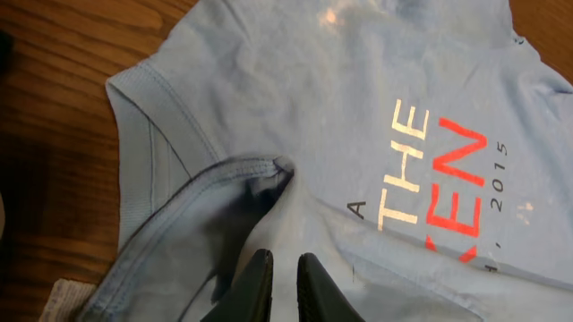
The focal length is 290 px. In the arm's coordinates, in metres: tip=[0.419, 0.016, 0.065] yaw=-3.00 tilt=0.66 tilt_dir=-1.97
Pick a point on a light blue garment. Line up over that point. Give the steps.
Light blue garment: at (408, 103)
Where the gripper would land: (240, 234)
Offset right in the picture ≈ 0.125 m
Offset up in the picture ≈ 0.088 m
Picture right, in the arm's axes = (cos(yaw), sin(yaw)) = (cos(-3.00), sin(-3.00)) = (-0.990, -0.141)
Picture up, in the arm's axes = (-sin(yaw), cos(yaw)) = (0.141, -0.990)
Move = offset right * picture right + offset up * picture up = 0.125 * (-0.990, -0.141) + 0.088 * (0.141, -0.990) = (-0.111, -0.105) m
Goal = tip + move = (0.419, 0.016) + (-0.111, -0.105) = (0.308, -0.089) m
Distance to move = sqrt((-0.111)^2 + (-0.105)^2) = 0.153 m
Lined up already (within 0.02 m)? 0.153 >= 0.02, so no
